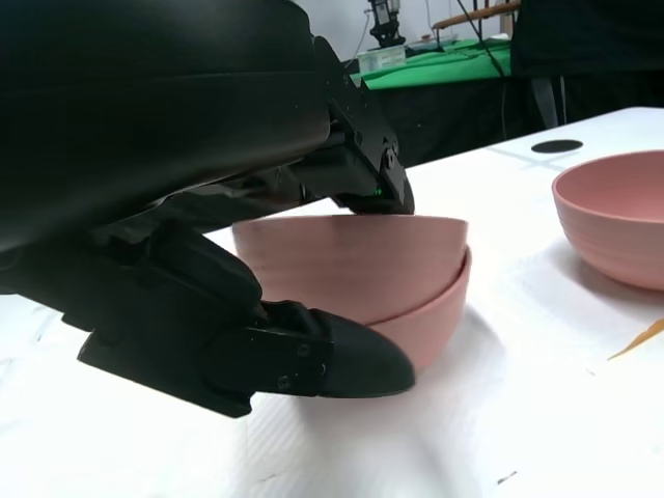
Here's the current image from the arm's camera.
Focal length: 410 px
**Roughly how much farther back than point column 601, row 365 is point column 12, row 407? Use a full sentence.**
The front-to-back separation from point column 601, row 365 back to point column 12, row 407 is 6.3 cm.

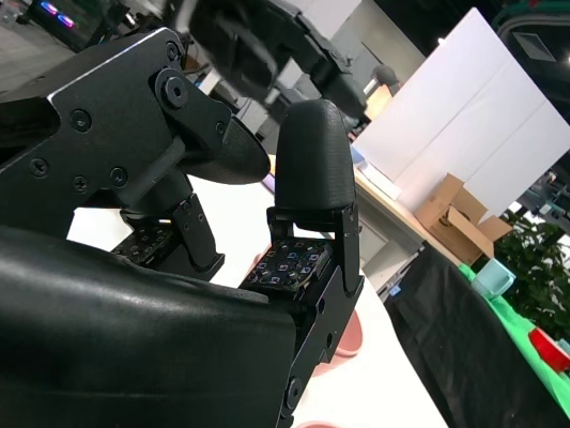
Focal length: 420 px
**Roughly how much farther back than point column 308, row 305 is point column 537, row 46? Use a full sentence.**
The front-to-back separation from point column 308, row 305 back to point column 537, row 46 is 393.4 cm.

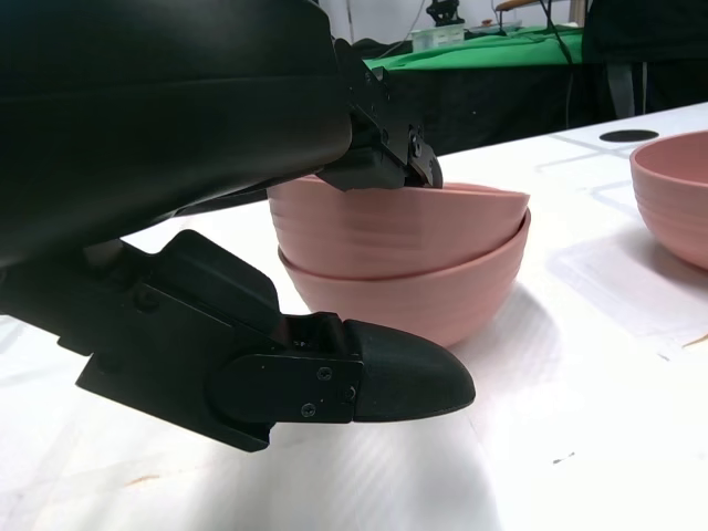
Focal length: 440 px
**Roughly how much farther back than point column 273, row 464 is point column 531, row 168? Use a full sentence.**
The front-to-back separation from point column 273, row 464 back to point column 531, row 168 is 27.8 cm.

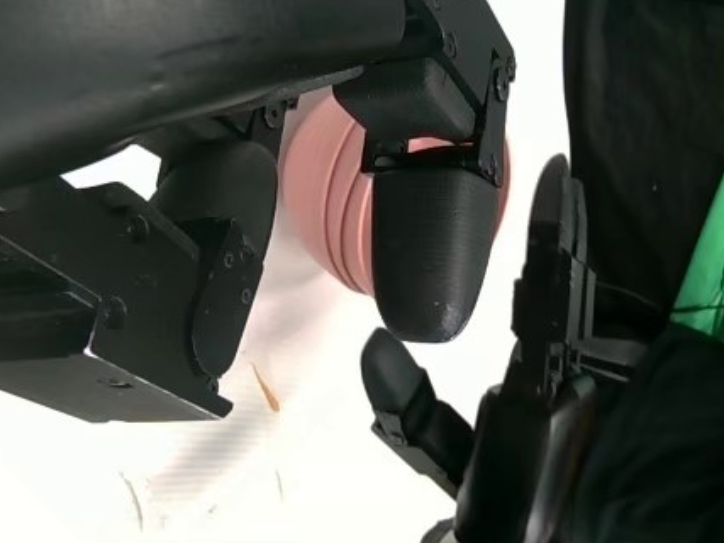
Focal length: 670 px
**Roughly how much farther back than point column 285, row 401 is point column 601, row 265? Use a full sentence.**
The front-to-back separation from point column 285, row 401 back to point column 601, row 265 is 60.3 cm.

